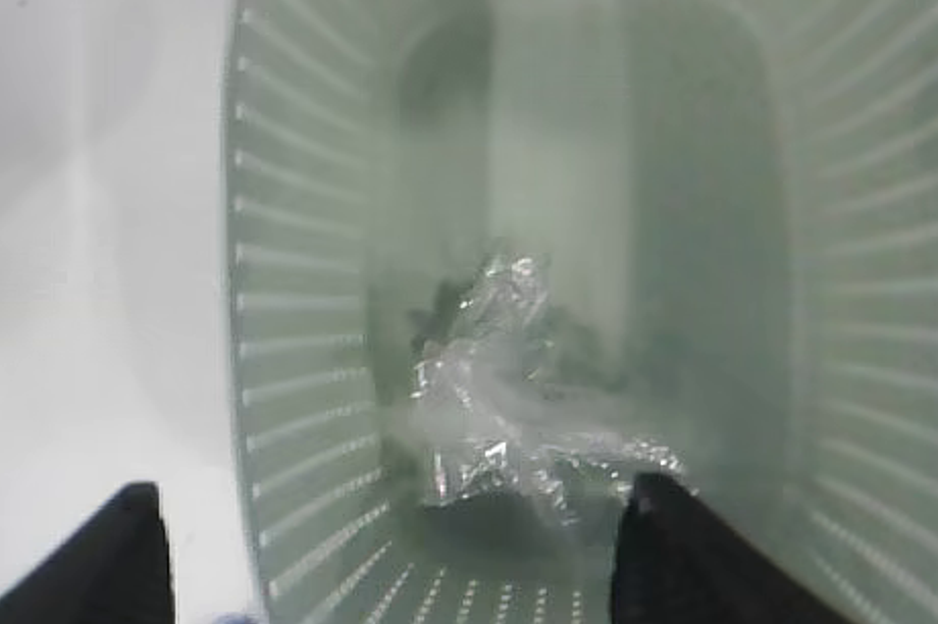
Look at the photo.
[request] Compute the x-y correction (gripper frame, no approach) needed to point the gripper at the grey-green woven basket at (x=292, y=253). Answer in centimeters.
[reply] 2.2 centimeters left, 2.6 centimeters down
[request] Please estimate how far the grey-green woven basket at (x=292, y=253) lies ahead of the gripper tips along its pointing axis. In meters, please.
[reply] 0.148 meters
